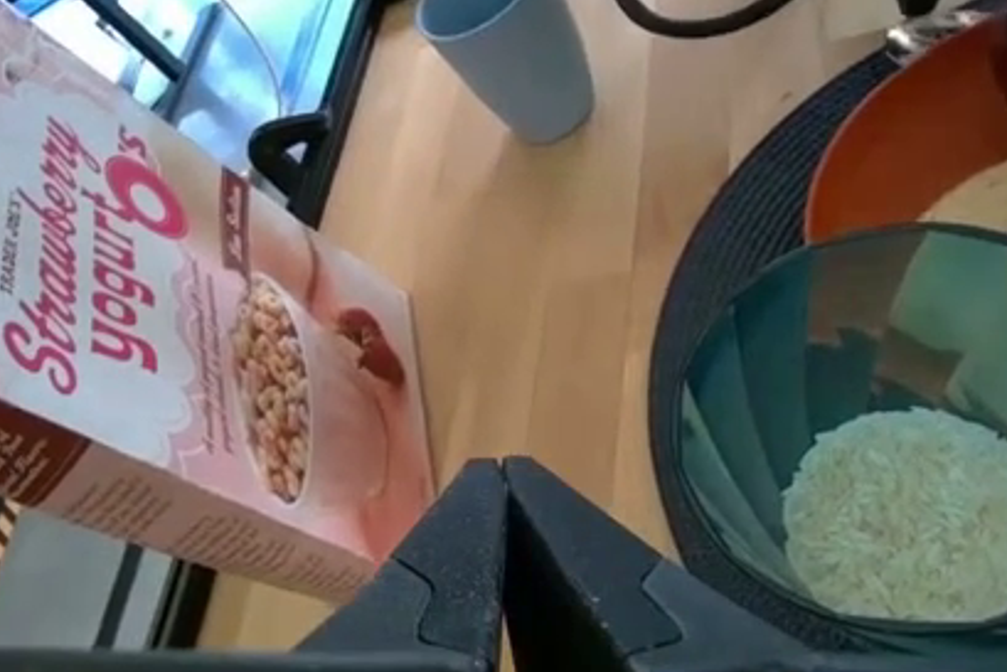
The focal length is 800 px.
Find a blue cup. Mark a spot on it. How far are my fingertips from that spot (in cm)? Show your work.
Where the fingertips would meet: at (495, 487), depth ≈ 11.0 cm
Blue cup: at (498, 28), depth ≈ 40.9 cm
Ahead = object depth − fingertip depth = 40.9 − 11.0 = 29.9 cm
Right of the fingertips ≈ 3.0 cm
Down from the fingertips ≈ -18.3 cm
Distance = √(ahead² + right² + down²) = √(29.9² + 3.0² + (-18.3)²) = 35.2 cm
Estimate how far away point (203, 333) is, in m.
0.325
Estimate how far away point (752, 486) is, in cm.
22.3
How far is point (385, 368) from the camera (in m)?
0.433
